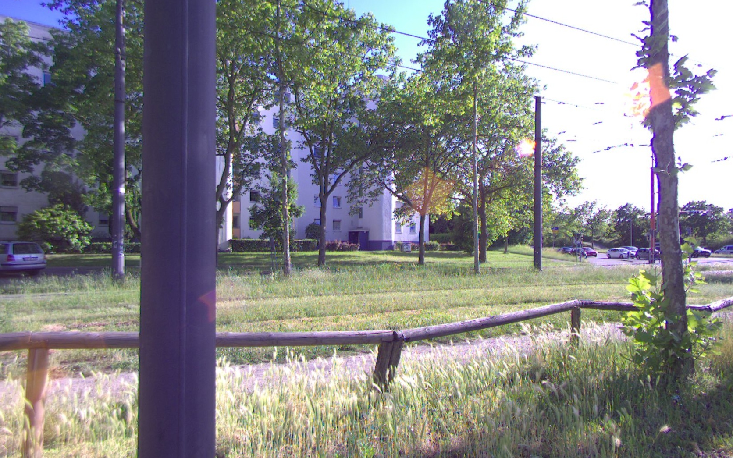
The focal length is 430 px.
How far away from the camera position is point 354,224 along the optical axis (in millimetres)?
54635

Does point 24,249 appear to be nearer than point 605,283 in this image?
No

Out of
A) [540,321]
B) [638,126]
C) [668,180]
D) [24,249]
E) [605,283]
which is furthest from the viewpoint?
[24,249]

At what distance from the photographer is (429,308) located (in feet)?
28.3

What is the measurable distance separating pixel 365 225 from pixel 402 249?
28.2 ft

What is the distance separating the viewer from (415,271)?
57.6ft

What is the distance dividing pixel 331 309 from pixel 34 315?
5256mm

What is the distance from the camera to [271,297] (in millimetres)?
10132

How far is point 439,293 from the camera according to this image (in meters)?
10.7

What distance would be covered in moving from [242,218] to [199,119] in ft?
149

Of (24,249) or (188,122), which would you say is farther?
(24,249)

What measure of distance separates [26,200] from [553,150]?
41.8 meters

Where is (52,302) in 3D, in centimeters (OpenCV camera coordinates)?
(-655, 147, 871)

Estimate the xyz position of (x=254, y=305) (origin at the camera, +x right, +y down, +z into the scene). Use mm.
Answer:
(-2188, 1437, 8336)

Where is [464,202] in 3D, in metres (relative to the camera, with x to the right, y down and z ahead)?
(9.54, -2.47, 42.57)

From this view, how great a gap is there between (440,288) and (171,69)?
11.5m

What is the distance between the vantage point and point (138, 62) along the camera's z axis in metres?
1.80

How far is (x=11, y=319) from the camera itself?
6706mm

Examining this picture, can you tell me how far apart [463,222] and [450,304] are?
139 ft

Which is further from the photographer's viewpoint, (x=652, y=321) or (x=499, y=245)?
(x=499, y=245)

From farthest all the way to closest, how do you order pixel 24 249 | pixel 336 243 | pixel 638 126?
pixel 336 243
pixel 24 249
pixel 638 126

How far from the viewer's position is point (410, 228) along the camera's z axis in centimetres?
6070

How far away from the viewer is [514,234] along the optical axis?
67.0 metres
